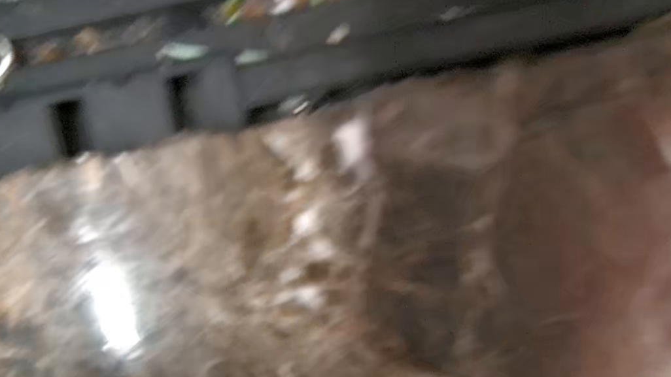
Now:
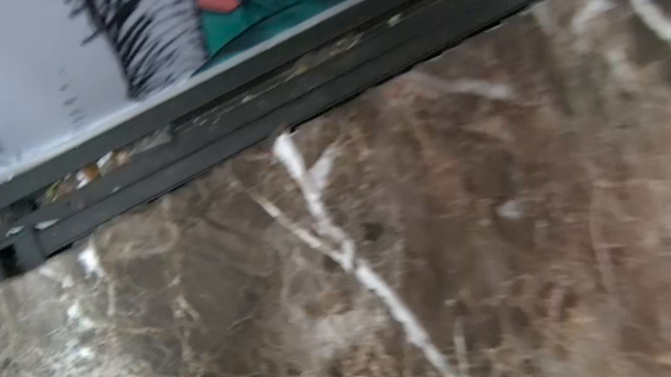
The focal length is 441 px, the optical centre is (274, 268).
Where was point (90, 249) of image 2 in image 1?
[357, 125]
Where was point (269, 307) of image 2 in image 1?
[612, 310]
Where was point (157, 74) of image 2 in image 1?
out of view
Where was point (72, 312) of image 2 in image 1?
[303, 224]
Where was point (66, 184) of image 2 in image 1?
[256, 0]
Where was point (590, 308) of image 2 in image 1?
out of view
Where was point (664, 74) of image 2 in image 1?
out of view
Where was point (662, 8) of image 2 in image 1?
out of view
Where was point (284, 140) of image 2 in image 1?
out of view
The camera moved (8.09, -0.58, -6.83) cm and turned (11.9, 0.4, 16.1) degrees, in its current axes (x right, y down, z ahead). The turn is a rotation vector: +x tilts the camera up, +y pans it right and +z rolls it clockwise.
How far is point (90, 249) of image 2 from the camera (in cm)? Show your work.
Same point in image 1: (357, 125)
Lens distortion: small, but non-square pixels can throw off triangulation
Estimated depth ≈ 16.7 cm
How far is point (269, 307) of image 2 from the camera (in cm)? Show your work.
Same point in image 1: (612, 310)
Lens distortion: small
With the camera's turn undone = (612, 310) rotated by (-11.9, -0.4, -16.1) degrees = (625, 305)
Shift in x = 625 − 269 = 356 px
Pixels from centre = 625 − 274 = 351 px
Depth = (focal length × move right − pixels from centre × move ahead) / shift = (441 × 8.09 − 351 × (-6.83)) / 356 = (3567.69 − (-2397.33)) / 356 = 5965.02 / 356 = 16.8 cm
